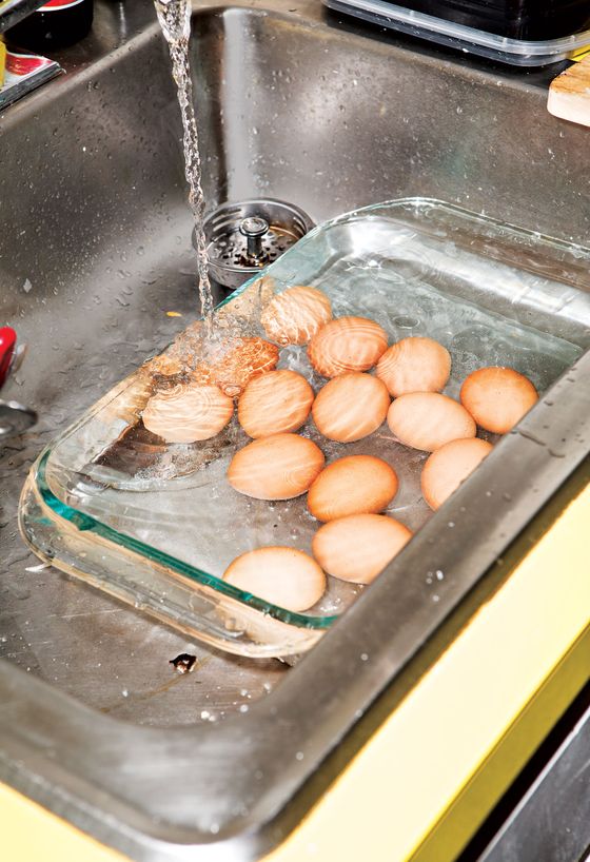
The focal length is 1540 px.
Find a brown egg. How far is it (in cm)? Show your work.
Location: (278, 576)
Endpoints: (228, 566), (325, 587)
Span in the image = sqrt((325 - 228)^2 + (587 - 566)^2) = 99 px
Real span: about 5.5 cm
Distance from the camera = focal length * real span / span in the image = 1540 * 5.5 / 99 = 85.6 cm
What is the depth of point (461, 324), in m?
0.982
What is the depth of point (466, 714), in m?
0.716
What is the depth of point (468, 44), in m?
1.088
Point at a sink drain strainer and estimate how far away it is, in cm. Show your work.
Location: (251, 237)
Endpoints: (209, 260), (301, 210)
Span in the image = sqrt((301 - 209)^2 + (260 - 210)^2) = 105 px
Real span: about 8.2 cm
Distance from the camera = focal length * real span / span in the image = 1540 * 8.2 / 105 = 120.3 cm
